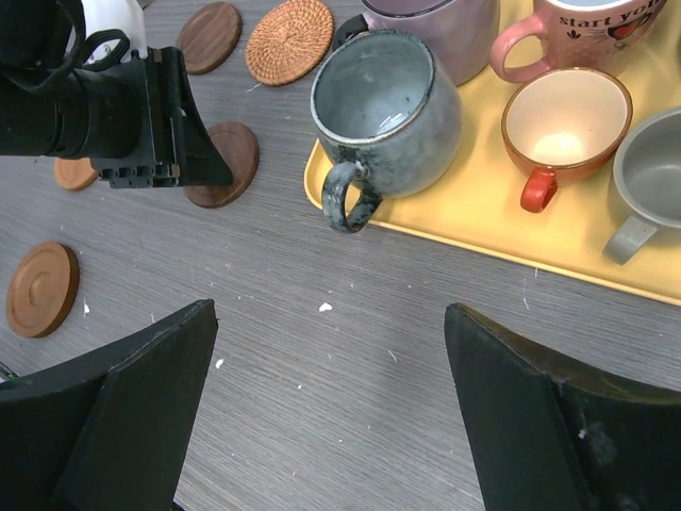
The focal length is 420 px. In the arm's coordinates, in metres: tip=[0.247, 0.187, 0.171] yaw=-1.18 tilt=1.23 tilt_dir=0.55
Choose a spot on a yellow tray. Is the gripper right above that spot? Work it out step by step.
Yellow tray: pixel (471, 212)
Where the gripper would land: (425, 354)
Gap right in the image ≈ 0.041 m
Gap up in the image ≈ 0.095 m
Image right, in the arm's axes = (cos(yaw), sin(yaw)) = (cos(-1.18), sin(-1.18)) = (0.381, -0.925)
Image up, in the arm's axes = (-sin(yaw), cos(yaw)) = (0.925, 0.381)
Move = gap right · image right + gap up · image up = 0.041 · (0.381, -0.925) + 0.095 · (0.925, 0.381) = (0.103, -0.002) m
New position = tip + move = (0.247, 0.187) + (0.103, -0.002) = (0.350, 0.185) m
Distance to move = √(0.103² + (-0.002)²) = 0.103 m
Lined up (within 0.02 m)? 0.103 ≥ 0.02, so no
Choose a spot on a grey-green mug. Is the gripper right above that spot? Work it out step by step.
Grey-green mug: pixel (651, 154)
Where the gripper would land: (425, 354)
Gap right in the image ≈ 0.145 m
Gap up in the image ≈ 0.103 m
Image right, in the arm's axes = (cos(yaw), sin(yaw)) = (cos(-1.18), sin(-1.18)) = (0.381, -0.925)
Image up, in the arm's axes = (-sin(yaw), cos(yaw)) = (0.925, 0.381)
Move = gap right · image right + gap up · image up = 0.145 · (0.381, -0.925) + 0.103 · (0.925, 0.381) = (0.151, -0.095) m
New position = tip + move = (0.247, 0.187) + (0.151, -0.095) = (0.398, 0.092) m
Distance to move = √(0.151² + (-0.095)²) = 0.178 m
Lined up (within 0.02 m)? 0.178 ≥ 0.02, so no
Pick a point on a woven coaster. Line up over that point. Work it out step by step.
Woven coaster: pixel (289, 42)
Where the gripper would land: (425, 354)
Gap right in the image ≈ -0.105 m
Gap up in the image ≈ 0.301 m
Image right, in the arm's axes = (cos(yaw), sin(yaw)) = (cos(-1.18), sin(-1.18)) = (0.381, -0.925)
Image up, in the arm's axes = (-sin(yaw), cos(yaw)) = (0.925, 0.381)
Move = gap right · image right + gap up · image up = -0.105 · (0.381, -0.925) + 0.301 · (0.925, 0.381) = (0.238, 0.212) m
New position = tip + move = (0.247, 0.187) + (0.238, 0.212) = (0.485, 0.399) m
Distance to move = √(0.238² + 0.212²) = 0.319 m
Lined up before the move (within 0.02 m)? 0.319 ≥ 0.02, so no
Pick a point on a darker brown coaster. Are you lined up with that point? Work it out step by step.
Darker brown coaster: pixel (235, 141)
Where the gripper would land: (425, 354)
Gap right in the image ≈ -0.164 m
Gap up in the image ≈ 0.207 m
Image right, in the arm's axes = (cos(yaw), sin(yaw)) = (cos(-1.18), sin(-1.18)) = (0.381, -0.925)
Image up, in the arm's axes = (-sin(yaw), cos(yaw)) = (0.925, 0.381)
Move = gap right · image right + gap up · image up = -0.164 · (0.381, -0.925) + 0.207 · (0.925, 0.381) = (0.129, 0.231) m
New position = tip + move = (0.247, 0.187) + (0.129, 0.231) = (0.376, 0.418) m
Distance to move = √(0.129² + 0.231²) = 0.265 m
Lined up (within 0.02 m)? 0.265 ≥ 0.02, so no
